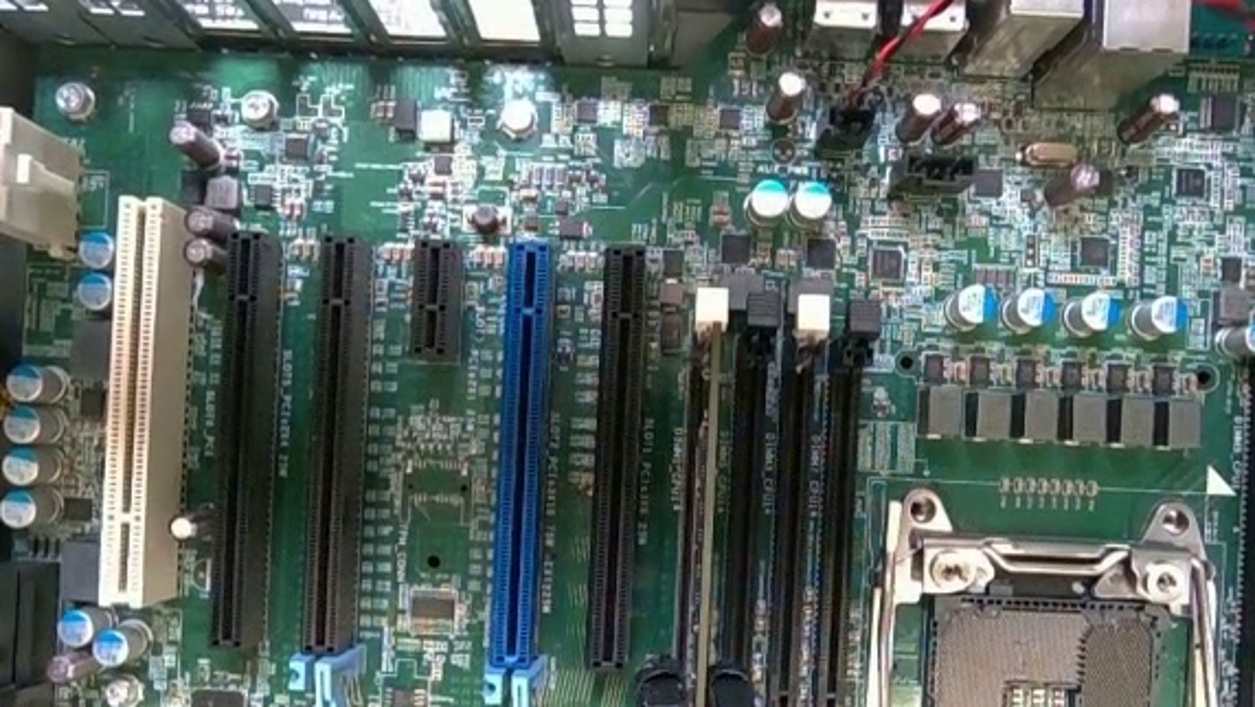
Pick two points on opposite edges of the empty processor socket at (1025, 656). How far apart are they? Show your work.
Real span: about 7.2 cm
Endpoints: (866, 642), (1188, 672)
Span in the image = sqrt((1188 - 866)^2 + (672 - 642)^2) = 323 px
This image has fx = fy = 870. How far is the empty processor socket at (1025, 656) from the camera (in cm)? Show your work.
Distance from the camera = focal length * real span / span in the image = 870 * 7.2 / 323 = 19.4 cm
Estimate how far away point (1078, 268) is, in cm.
19.1
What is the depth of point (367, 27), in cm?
18.4
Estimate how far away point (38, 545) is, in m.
0.193
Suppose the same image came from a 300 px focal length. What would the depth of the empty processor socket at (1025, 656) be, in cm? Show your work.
Distance from the camera = focal length * real span / span in the image = 300 * 7.2 / 323 = 6.7 cm
